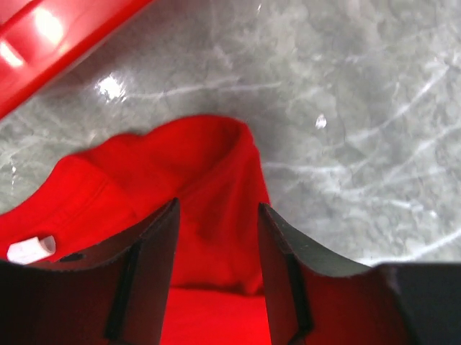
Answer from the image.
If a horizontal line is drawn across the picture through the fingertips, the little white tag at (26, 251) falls below it.
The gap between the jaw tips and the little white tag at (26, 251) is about 123 mm.
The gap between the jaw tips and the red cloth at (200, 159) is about 29 mm.
